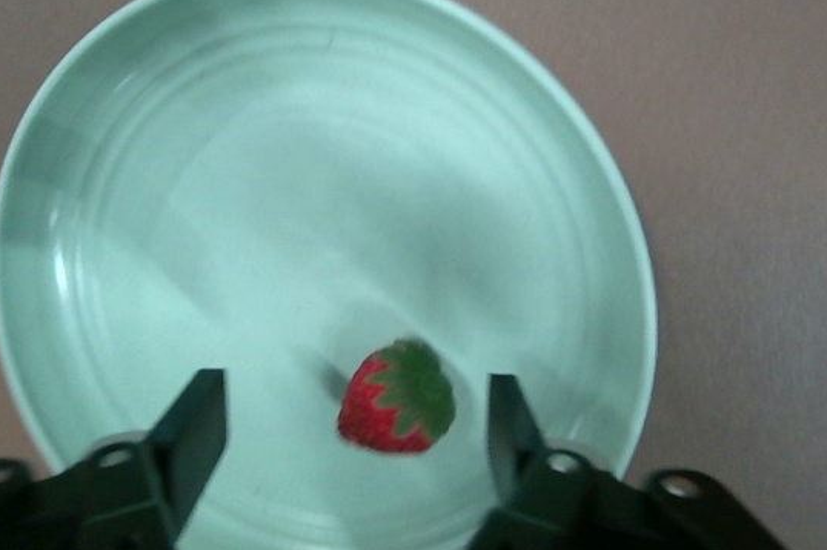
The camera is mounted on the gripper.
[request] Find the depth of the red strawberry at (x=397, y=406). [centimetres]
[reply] The depth is 16.8 centimetres.
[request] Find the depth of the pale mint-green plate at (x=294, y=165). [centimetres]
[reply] The depth is 18.2 centimetres.
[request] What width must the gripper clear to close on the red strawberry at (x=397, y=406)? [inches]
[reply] roughly 1.2 inches
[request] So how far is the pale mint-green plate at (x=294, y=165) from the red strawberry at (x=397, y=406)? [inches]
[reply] Close to 3.0 inches.
